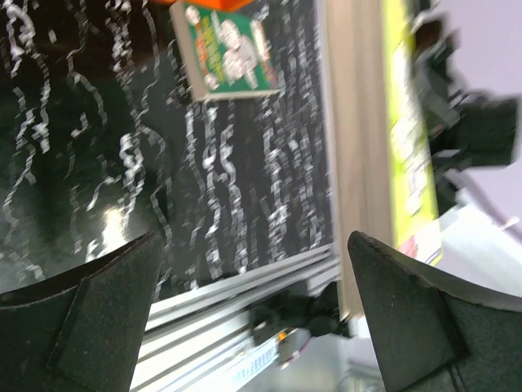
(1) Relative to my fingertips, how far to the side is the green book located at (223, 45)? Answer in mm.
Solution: Best guess: 60 millimeters left.
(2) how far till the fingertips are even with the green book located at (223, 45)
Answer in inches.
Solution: 16.2 inches along the approach axis.
